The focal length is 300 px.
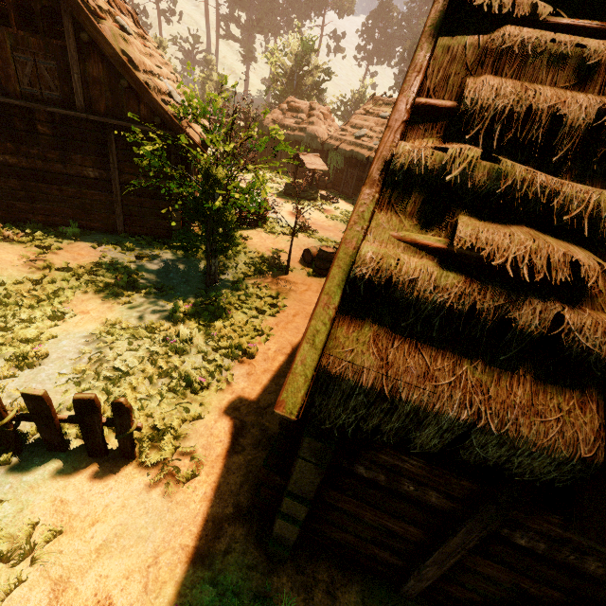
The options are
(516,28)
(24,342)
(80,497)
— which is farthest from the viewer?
(24,342)

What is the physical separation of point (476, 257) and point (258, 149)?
315 inches

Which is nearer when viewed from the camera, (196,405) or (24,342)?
(196,405)

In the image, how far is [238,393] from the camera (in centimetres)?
621

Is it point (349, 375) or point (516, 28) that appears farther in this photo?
point (516, 28)

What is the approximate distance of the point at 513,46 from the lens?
9.29ft

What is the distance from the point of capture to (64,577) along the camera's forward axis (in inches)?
138

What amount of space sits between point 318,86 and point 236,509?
44.6 m

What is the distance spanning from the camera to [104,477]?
4438 mm

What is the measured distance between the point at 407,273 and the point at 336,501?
2.96 metres

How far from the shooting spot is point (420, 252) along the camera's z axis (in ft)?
7.96

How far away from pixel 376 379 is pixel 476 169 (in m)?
1.86

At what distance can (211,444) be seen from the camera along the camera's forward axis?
5188mm

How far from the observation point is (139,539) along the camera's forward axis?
155 inches

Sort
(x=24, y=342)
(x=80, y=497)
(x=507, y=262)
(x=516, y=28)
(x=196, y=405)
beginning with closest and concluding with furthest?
(x=507, y=262) → (x=516, y=28) → (x=80, y=497) → (x=196, y=405) → (x=24, y=342)

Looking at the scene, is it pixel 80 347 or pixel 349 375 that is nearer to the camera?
pixel 349 375

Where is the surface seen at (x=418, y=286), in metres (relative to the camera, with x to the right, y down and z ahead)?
(0.85, -0.12, 2.24)

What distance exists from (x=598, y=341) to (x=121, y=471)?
581 centimetres

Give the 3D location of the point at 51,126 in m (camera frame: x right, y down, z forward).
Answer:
(-7.63, -5.36, 9.20)

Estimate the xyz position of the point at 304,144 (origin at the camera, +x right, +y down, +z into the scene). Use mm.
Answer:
(129, -14435, 27578)

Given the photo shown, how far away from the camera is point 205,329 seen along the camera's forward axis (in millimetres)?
7672

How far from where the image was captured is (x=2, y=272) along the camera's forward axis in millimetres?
7512

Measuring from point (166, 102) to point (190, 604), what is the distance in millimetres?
12959
